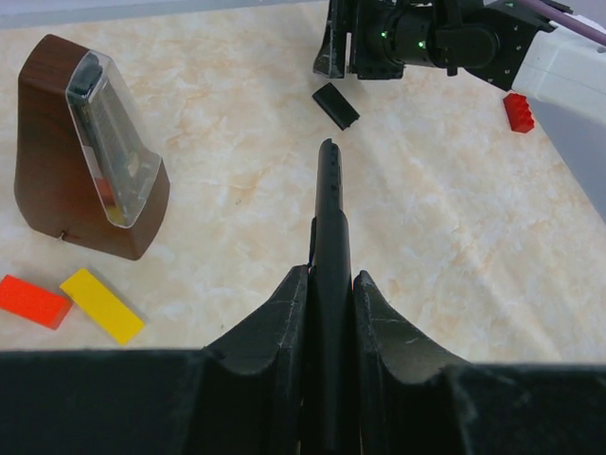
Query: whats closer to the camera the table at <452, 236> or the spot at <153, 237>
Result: The spot at <153, 237>
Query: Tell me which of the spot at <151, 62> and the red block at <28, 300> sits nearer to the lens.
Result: The red block at <28, 300>
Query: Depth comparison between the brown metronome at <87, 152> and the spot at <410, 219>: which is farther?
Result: The spot at <410, 219>
